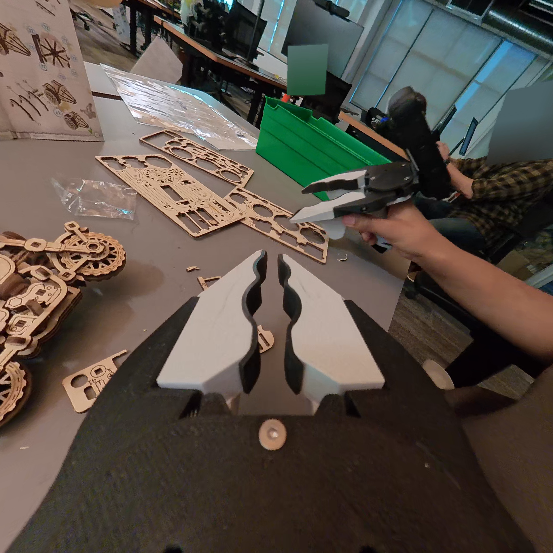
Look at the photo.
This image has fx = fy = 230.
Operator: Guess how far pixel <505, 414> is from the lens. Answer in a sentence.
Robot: From the lens, pixel <505, 414> is about 206 mm away.
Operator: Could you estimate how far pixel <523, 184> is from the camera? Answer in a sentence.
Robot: From the viewpoint of this photo, pixel <523, 184> is 1315 mm away.
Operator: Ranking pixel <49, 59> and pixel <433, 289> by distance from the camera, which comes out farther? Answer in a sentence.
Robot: Given pixel <49, 59> and pixel <433, 289>, the farther one from the lens is pixel <433, 289>.
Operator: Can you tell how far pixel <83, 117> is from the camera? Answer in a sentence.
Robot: Pixel <83, 117> appears at a camera distance of 281 mm.
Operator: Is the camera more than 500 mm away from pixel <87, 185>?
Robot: no
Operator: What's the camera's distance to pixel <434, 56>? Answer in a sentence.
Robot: The depth of pixel <434, 56> is 4930 mm.
